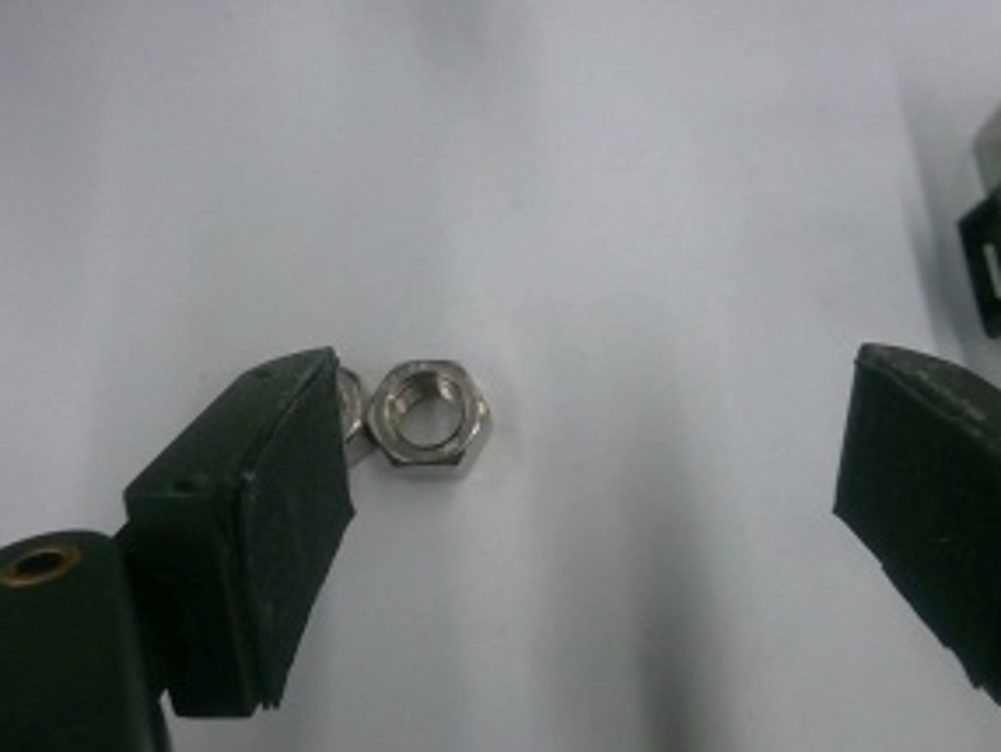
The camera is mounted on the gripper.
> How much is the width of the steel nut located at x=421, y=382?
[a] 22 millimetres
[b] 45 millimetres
a
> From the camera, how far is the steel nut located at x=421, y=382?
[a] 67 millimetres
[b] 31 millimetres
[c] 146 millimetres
c
